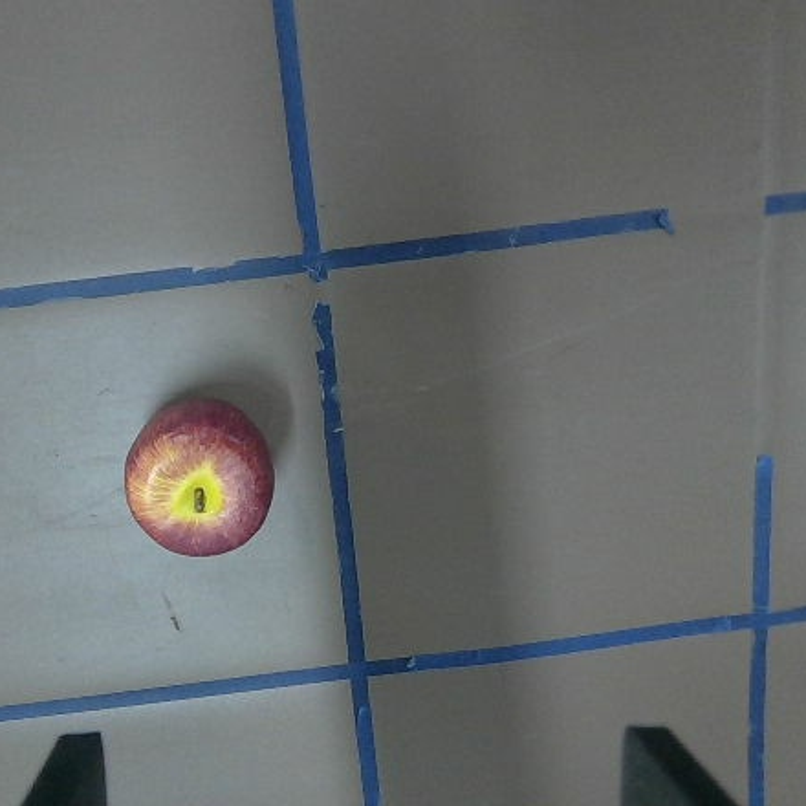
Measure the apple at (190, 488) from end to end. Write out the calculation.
Actual size: about 7.4 cm
Edges: (146, 533), (254, 425)
Size in the image = sqrt((254 - 146)^2 + (533 - 425)^2) = 153 px
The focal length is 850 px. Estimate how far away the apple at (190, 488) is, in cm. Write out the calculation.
Depth = focal length * actual size / size in the image = 850 * 7.4 / 153 = 41.1 cm
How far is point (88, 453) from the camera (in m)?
0.465
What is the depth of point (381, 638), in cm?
49.9
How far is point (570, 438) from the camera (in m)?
0.471
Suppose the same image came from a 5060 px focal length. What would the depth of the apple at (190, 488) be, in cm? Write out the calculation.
Depth = focal length * actual size / size in the image = 5060 * 7.4 / 153 = 244.7 cm
